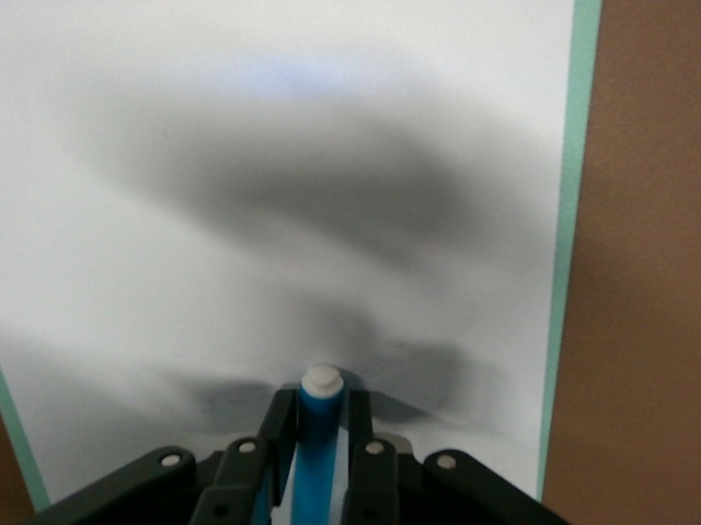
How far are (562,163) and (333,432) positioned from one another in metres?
0.118

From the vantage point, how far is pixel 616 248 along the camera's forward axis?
142 mm

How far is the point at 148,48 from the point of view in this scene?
128mm

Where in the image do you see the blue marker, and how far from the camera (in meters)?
(318, 448), 0.149 meters

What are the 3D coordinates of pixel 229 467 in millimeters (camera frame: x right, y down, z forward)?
(-32, 53, 109)

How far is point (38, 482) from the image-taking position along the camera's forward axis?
185mm

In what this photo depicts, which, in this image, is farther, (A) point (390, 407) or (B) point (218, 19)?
(A) point (390, 407)

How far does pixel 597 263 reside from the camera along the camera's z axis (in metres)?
0.144

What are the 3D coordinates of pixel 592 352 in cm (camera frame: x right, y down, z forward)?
(8.8, 3.2, 15.4)

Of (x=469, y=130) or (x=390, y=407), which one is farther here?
(x=390, y=407)

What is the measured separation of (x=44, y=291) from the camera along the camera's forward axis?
15.5cm

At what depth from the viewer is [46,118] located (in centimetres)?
13.6

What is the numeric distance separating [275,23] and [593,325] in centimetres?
14.6

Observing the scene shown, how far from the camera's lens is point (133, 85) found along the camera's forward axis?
0.132m

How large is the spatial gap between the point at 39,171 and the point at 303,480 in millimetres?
141

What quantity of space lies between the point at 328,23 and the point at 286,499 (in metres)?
0.181

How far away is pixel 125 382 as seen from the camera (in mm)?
166

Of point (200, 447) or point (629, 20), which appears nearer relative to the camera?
point (629, 20)
